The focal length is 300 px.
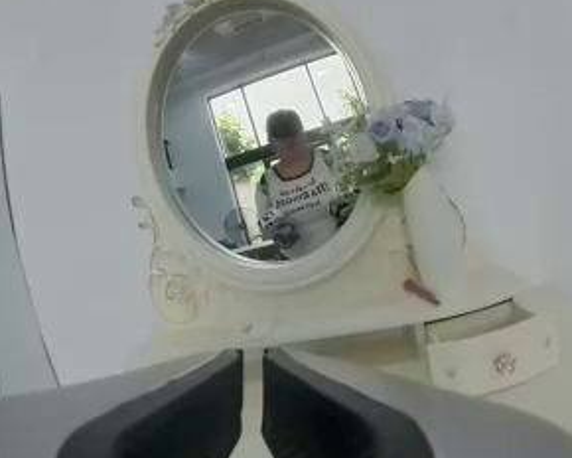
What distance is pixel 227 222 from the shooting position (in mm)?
625

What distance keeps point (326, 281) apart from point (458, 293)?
230mm

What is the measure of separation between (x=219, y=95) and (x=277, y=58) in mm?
149

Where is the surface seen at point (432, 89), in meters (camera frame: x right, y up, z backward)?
(0.274, 0.247, -0.487)

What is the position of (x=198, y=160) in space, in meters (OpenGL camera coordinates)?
(-0.194, 0.150, -0.627)

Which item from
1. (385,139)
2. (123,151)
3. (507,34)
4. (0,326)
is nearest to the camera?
(385,139)

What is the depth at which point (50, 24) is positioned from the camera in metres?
0.713

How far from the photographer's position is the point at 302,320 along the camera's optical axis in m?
0.546

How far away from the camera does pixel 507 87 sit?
45.9 centimetres

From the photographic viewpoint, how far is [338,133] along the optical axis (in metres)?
0.559

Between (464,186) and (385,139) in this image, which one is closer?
(385,139)

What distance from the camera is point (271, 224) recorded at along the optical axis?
1.985 ft

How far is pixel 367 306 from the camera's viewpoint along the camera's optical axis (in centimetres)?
52.0

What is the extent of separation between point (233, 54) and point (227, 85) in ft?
0.241

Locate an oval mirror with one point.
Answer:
(257, 156)

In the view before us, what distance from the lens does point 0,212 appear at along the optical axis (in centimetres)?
87.5

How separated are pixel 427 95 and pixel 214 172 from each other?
17.81 inches

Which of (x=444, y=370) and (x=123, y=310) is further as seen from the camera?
(x=123, y=310)
